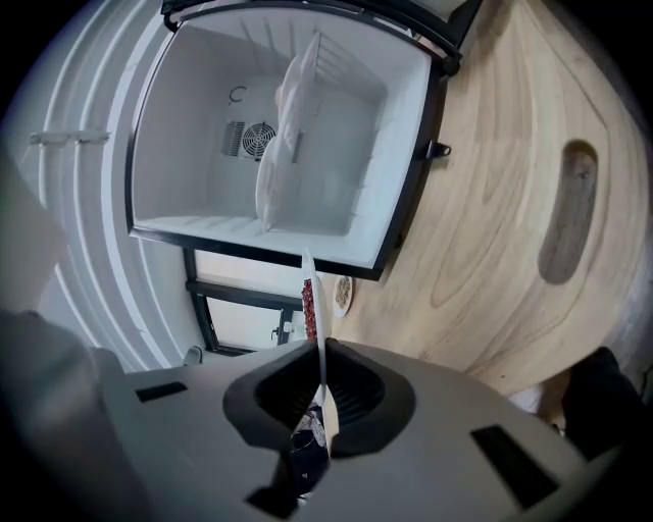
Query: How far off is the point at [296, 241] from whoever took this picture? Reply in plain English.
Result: The distance between the lens and the point at [296, 241] is 9.2in.
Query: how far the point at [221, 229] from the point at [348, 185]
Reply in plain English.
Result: The Euclidean distance from the point at [221, 229] to the point at [348, 185] measures 12.2in.
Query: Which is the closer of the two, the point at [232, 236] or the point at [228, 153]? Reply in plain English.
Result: Between the point at [232, 236] and the point at [228, 153], the one closer to the camera is the point at [232, 236].
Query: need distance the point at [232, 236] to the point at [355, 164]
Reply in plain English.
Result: A string stretched from the point at [232, 236] to the point at [355, 164] would measure 13.1in.
